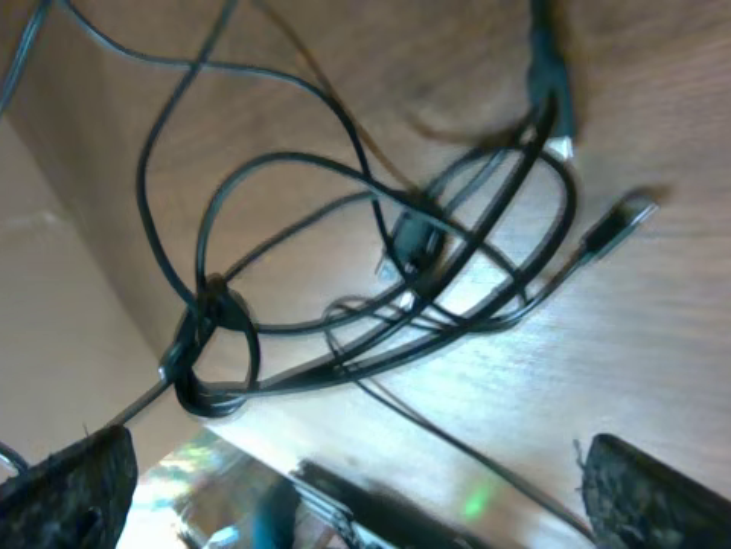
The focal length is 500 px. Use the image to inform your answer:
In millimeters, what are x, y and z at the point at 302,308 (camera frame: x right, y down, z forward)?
(-45, 24, 352)

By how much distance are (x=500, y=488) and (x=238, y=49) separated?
0.289m

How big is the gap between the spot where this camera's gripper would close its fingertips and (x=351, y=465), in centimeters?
37.6

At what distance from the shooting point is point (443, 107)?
0.616ft

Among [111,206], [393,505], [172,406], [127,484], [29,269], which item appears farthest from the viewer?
[172,406]

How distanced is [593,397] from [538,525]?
0.123 m

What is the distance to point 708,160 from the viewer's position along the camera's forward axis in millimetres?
138

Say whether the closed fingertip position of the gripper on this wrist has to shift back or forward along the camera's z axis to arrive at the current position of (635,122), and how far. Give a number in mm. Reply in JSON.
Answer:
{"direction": "forward", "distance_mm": 51}

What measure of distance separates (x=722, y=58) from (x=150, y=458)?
0.835m

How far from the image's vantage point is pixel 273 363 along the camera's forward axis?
448 millimetres

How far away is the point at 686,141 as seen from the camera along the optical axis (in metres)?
0.139

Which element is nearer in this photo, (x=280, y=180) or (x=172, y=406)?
(x=280, y=180)

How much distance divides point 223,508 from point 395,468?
2.153 meters

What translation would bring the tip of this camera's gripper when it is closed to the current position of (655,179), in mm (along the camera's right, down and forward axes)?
(89, -64, 55)

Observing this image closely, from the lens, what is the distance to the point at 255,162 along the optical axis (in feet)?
0.974

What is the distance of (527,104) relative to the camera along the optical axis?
165mm

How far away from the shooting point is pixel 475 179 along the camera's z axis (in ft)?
0.638

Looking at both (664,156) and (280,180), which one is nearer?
(664,156)

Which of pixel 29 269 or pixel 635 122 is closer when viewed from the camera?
pixel 635 122

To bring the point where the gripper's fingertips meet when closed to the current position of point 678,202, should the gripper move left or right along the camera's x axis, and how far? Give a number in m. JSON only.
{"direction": "right", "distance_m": 0.095}

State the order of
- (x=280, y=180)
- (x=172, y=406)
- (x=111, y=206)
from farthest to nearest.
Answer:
(x=172, y=406) → (x=111, y=206) → (x=280, y=180)

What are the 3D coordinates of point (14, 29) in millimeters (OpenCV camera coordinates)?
(-333, -232, 462)

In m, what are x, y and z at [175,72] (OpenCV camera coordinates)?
(-0.119, -0.126, 0.307)

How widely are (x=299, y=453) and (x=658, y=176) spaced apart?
0.470 metres

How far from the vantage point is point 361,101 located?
21.4 cm

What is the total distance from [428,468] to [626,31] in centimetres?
29.4

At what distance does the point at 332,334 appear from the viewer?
339 millimetres
